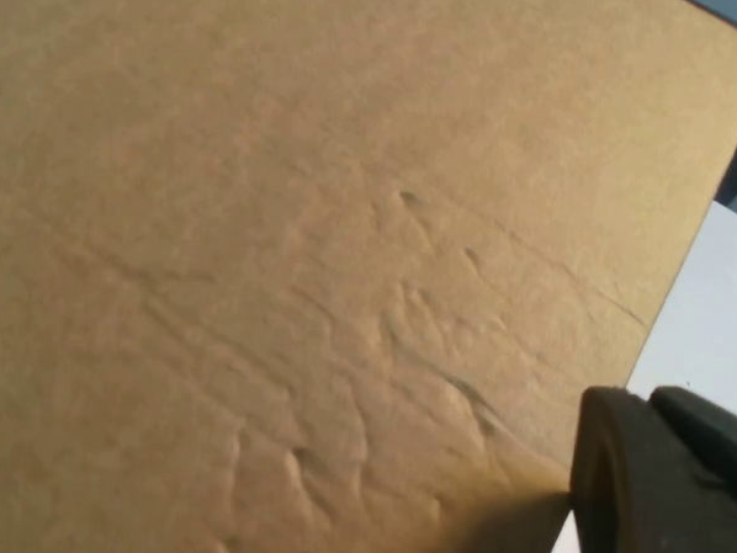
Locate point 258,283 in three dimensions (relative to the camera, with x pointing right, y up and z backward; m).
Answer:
(-0.021, -0.001, -0.139)

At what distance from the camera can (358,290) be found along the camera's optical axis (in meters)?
0.145

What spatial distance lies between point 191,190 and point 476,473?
3.03 inches

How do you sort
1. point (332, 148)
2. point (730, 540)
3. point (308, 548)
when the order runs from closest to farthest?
point (730, 540) → point (308, 548) → point (332, 148)

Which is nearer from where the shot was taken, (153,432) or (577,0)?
(153,432)

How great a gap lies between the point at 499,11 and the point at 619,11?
46 mm

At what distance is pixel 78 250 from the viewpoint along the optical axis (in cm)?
13.3

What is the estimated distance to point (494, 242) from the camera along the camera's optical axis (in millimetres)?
163

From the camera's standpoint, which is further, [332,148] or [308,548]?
[332,148]

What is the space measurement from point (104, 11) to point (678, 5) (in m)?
0.189

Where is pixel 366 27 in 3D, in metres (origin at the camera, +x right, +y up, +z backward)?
(-0.001, 0.067, -0.202)

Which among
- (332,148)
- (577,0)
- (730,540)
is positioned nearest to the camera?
(730,540)

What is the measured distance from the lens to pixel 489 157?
18.1 centimetres

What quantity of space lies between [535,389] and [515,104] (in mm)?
88

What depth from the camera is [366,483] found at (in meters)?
0.120

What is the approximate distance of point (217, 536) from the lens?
10.9cm

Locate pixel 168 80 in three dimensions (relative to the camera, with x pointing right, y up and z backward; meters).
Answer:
(-0.045, 0.044, -0.167)

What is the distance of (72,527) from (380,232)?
81 millimetres

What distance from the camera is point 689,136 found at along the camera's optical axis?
0.210 m

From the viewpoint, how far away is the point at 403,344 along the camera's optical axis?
13.9 cm

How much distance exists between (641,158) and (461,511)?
117 mm

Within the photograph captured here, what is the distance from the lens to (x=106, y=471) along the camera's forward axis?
110mm

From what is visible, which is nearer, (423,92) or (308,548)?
(308,548)
